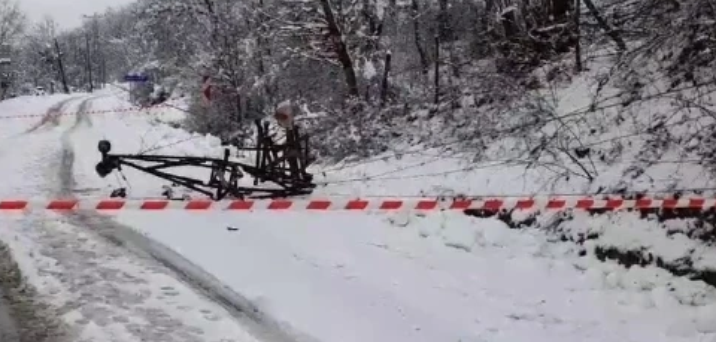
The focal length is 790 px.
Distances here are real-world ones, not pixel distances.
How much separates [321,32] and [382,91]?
7.82ft

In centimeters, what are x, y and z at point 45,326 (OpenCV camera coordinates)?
(-234, 116, 584)

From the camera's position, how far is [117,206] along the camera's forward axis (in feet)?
24.7

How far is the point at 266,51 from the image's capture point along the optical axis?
22.6m

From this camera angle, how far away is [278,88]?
74.4 feet

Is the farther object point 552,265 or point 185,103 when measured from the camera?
point 185,103

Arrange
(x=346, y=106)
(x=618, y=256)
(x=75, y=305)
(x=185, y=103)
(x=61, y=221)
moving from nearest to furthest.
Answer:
1. (x=75, y=305)
2. (x=618, y=256)
3. (x=61, y=221)
4. (x=346, y=106)
5. (x=185, y=103)

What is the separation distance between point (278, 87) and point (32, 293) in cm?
1636

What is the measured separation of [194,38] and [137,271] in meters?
24.2

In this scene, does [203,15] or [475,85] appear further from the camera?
[203,15]

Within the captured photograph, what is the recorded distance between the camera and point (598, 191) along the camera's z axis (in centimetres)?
879

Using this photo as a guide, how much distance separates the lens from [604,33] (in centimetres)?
1067

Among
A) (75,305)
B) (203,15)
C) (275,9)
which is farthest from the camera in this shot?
(203,15)

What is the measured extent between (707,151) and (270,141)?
6470 millimetres

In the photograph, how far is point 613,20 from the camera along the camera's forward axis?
10.1 m

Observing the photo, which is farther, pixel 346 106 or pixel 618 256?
pixel 346 106

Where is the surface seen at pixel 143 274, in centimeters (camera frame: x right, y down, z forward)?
(-200, 96, 734)

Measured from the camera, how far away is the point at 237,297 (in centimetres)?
670

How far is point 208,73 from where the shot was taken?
26.2 metres

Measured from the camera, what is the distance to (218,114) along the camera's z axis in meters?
27.5

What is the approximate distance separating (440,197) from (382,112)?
652cm

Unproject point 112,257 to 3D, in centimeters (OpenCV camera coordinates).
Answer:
(-248, 87, 791)

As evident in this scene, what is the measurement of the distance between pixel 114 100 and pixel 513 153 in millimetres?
55351
